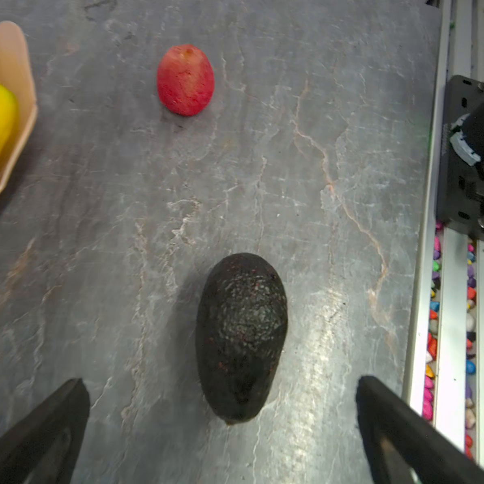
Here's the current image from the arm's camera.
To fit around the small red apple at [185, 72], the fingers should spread 5.2 cm.
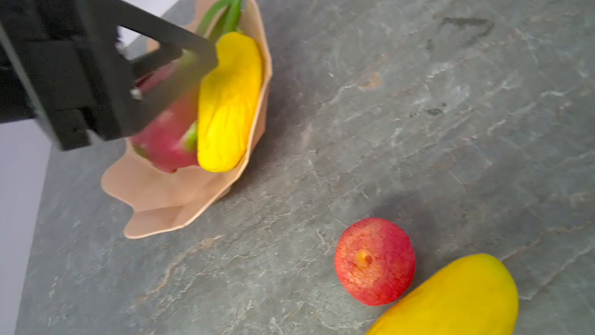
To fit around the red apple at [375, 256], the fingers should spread 5.2 cm.
